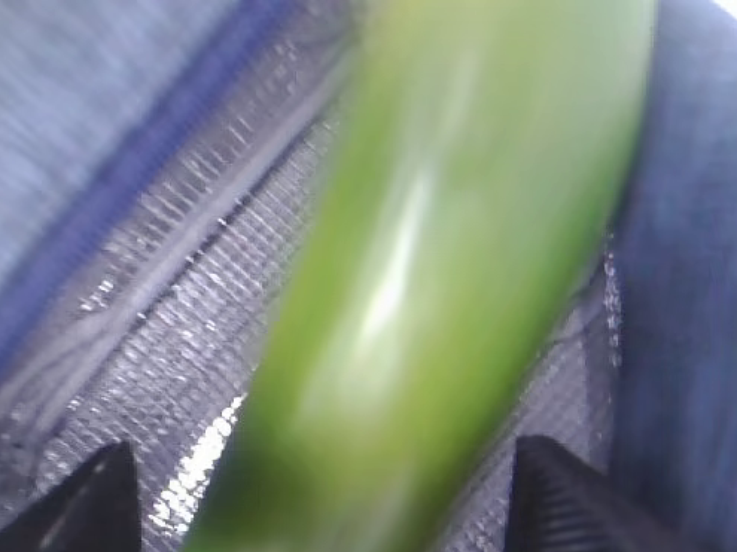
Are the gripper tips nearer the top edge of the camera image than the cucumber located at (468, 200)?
no
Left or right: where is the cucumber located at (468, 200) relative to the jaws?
right
